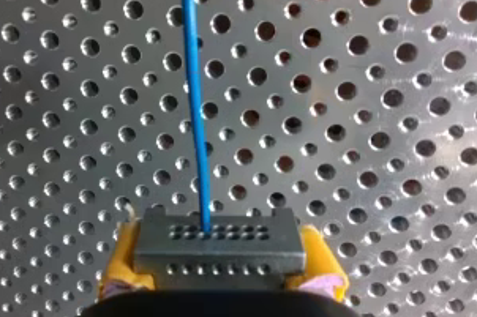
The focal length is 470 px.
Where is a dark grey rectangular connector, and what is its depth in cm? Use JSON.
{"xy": [240, 257], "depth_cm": 11.4}
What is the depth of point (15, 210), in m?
0.272
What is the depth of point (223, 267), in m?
0.116
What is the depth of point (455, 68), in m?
0.202
